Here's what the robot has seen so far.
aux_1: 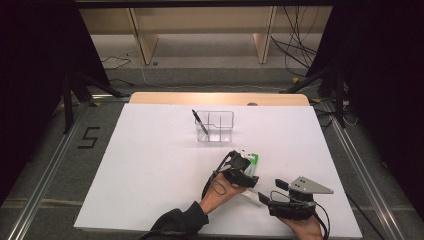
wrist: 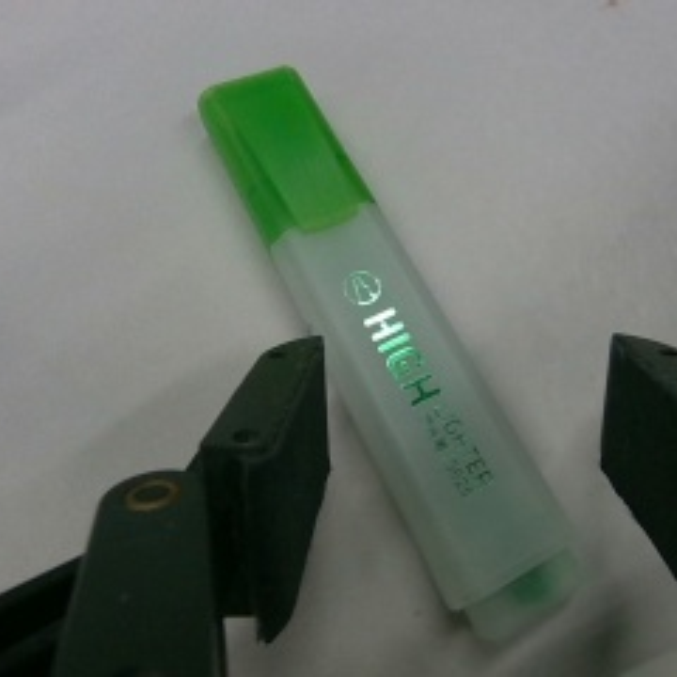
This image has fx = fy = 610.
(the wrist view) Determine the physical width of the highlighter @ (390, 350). Approximately 2.3 cm.
